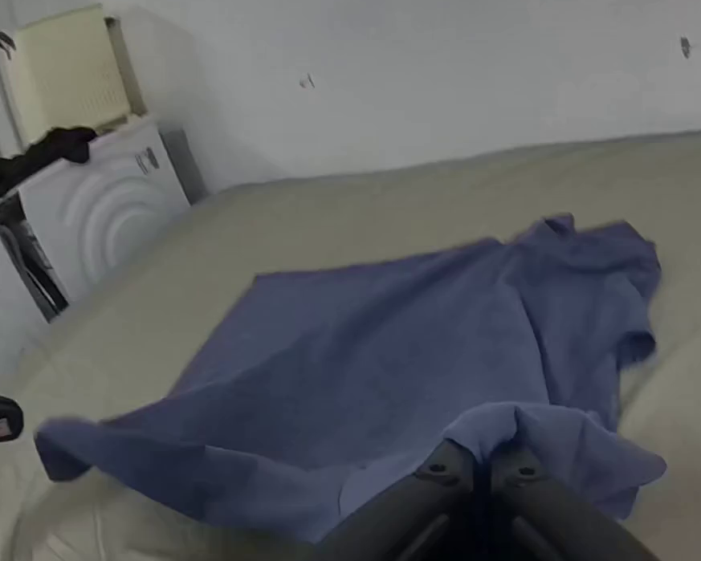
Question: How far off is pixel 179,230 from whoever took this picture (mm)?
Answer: Around 1285 mm.

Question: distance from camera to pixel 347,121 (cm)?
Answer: Around 122.8 cm.

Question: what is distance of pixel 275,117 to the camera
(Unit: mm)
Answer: Maybe 1355 mm.

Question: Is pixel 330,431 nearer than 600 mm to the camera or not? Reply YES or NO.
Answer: YES

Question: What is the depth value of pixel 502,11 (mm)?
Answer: I'd say 855 mm.

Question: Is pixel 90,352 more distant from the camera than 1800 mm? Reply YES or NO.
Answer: NO

